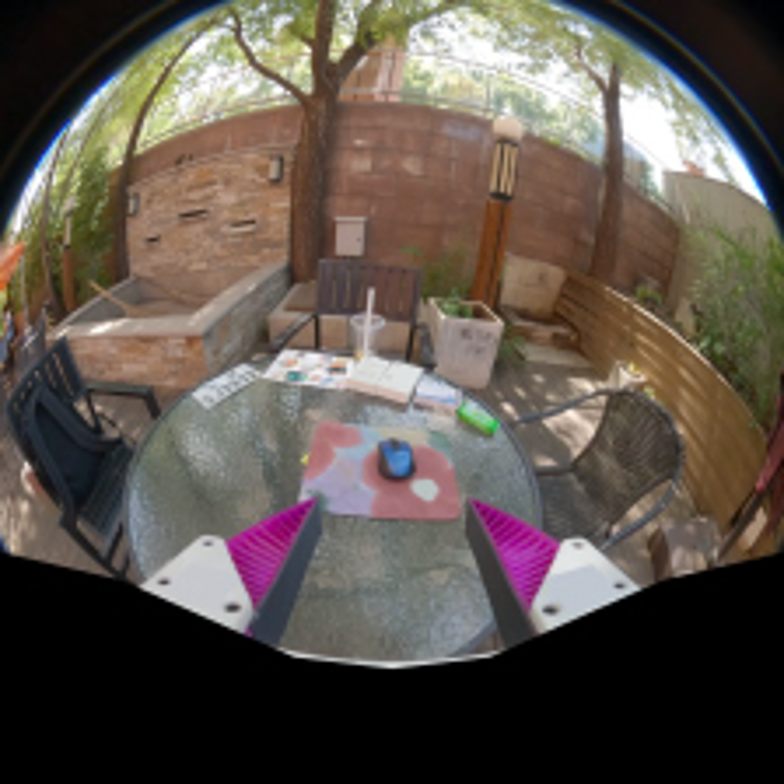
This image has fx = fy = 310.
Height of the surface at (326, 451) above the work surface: 0 in.
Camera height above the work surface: 16 in.
